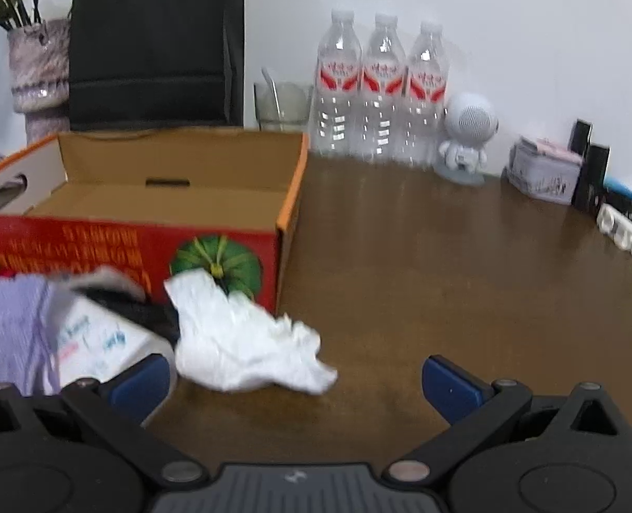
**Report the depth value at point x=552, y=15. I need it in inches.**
~17.9in

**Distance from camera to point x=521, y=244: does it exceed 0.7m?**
no

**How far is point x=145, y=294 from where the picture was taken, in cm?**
~23.9cm

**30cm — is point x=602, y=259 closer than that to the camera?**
no

